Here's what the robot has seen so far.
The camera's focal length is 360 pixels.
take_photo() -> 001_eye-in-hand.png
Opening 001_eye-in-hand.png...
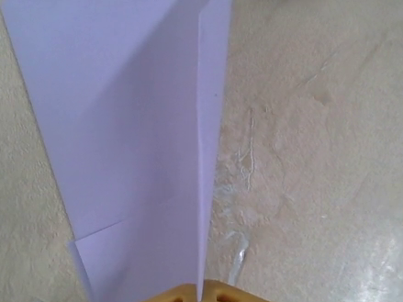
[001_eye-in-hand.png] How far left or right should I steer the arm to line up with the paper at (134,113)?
left: 23 millimetres
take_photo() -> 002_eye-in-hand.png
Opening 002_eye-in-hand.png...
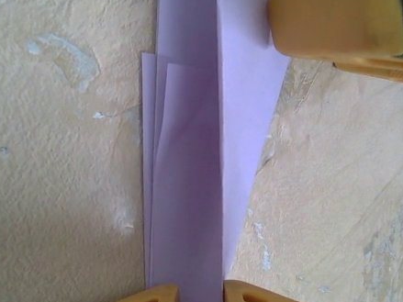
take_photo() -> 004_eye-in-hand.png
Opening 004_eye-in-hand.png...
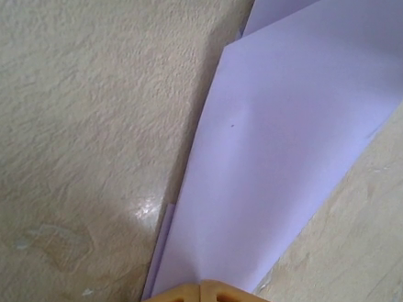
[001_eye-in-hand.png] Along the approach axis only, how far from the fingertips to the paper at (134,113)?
57 millimetres
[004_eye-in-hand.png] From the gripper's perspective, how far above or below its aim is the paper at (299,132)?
up: 40 millimetres
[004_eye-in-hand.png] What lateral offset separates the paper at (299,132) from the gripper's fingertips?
right: 25 millimetres
